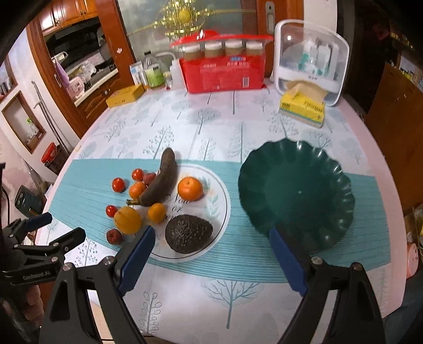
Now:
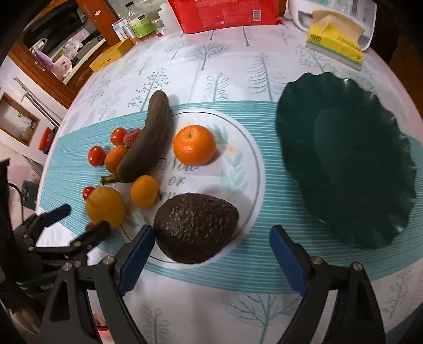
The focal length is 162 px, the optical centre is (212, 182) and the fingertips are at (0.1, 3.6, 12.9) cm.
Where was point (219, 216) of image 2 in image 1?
[201, 225]
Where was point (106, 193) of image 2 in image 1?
[132, 210]
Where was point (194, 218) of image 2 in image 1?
[189, 226]
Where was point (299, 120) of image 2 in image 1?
[256, 174]
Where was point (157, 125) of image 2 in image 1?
[167, 173]
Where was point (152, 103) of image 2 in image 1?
[165, 158]
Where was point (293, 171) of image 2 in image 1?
[244, 206]
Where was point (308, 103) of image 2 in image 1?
[265, 163]
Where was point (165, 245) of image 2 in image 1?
[170, 241]
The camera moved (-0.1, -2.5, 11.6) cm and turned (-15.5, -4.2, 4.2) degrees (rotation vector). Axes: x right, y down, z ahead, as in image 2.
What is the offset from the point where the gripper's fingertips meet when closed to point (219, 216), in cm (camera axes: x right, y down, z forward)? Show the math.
In image 1: (201, 225)
Lens distortion: too large to triangulate
Estimated depth ≈ 11.8 cm
Right of the camera = (x - centre x) · depth / focal length = (219 - 212) · 11.8 / 162 = 0.5 cm
Down from the camera = (y - centre y) · depth / focal length = (216 - 182) · 11.8 / 162 = 2.5 cm
From the fingertips = (right, down, depth) - fingertips = (0.5, 2.5, 11.8) - (0.1, 3.6, 12.9) = (0.4, -1.1, -1.1) cm
Between the fingers? maybe
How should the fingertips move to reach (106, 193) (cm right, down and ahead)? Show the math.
In image 1: (132, 210)
Lens distortion: too large to triangulate
Estimated depth ≈ 15.3 cm
Right of the camera ≈ -11.8 cm
Down from the camera ≈ 1.2 cm
From the fingertips = (right, down, depth) - fingertips = (-11.8, 1.2, 15.3) - (0.1, 3.6, 12.9) = (-11.9, -2.4, 2.4) cm
Between the fingers? no
